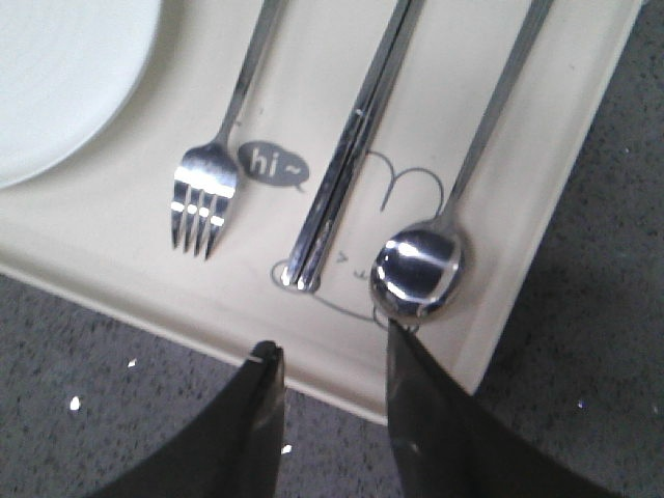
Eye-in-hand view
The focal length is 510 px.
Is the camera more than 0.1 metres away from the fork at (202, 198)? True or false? True
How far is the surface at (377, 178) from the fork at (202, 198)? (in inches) 2.9 inches
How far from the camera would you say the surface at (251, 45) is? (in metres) 0.217 metres
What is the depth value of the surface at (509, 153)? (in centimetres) 21.4 centimetres
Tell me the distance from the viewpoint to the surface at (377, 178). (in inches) 8.6 inches
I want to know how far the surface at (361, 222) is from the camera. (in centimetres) 21.8 centimetres
